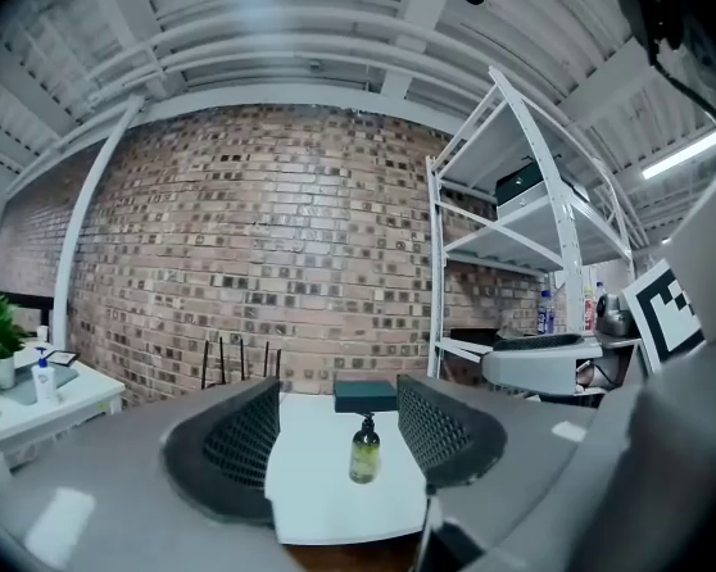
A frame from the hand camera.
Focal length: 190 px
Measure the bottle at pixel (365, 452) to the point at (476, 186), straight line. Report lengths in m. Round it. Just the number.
1.34
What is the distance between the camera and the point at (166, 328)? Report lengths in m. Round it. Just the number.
0.64
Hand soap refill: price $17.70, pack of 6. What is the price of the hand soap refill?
$17.70
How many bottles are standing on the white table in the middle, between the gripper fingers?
There is one bottle on the middle table.
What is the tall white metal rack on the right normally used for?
storing things
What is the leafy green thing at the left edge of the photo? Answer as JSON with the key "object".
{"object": "potted plant"}
